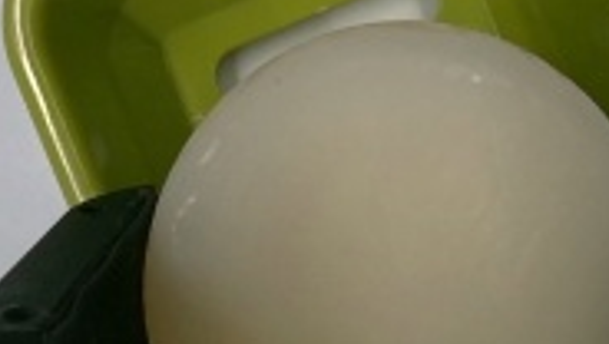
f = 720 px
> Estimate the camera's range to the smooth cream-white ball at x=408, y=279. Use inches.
3.0 in
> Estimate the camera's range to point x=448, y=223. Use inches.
2.9 in
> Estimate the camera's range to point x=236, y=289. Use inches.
3.0 in
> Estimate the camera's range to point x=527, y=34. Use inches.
4.9 in
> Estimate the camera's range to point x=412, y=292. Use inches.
3.0 in
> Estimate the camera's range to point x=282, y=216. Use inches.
3.0 in
